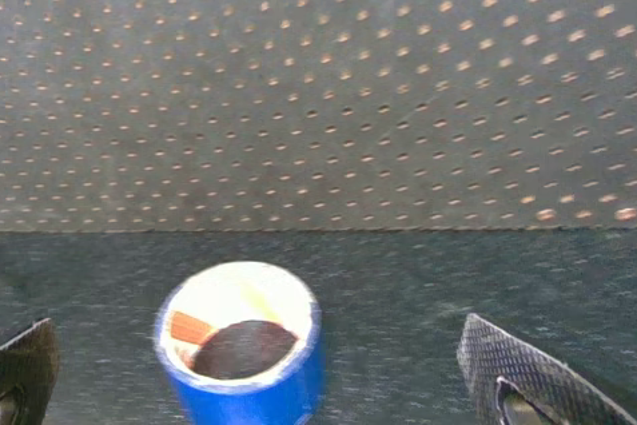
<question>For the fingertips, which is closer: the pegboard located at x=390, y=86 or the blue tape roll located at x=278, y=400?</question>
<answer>For the pegboard located at x=390, y=86 versus the blue tape roll located at x=278, y=400, the item nearer the tool tip is the blue tape roll.</answer>
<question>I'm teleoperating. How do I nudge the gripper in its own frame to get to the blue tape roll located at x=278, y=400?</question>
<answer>The hand-frame displacement from the fingertips to the blue tape roll located at x=278, y=400 is 0.3 inches right, 4.7 inches down and 2.6 inches forward.</answer>
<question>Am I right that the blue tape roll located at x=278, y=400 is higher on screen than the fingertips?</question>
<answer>No.</answer>
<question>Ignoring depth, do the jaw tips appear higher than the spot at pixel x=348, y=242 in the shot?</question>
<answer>No.</answer>
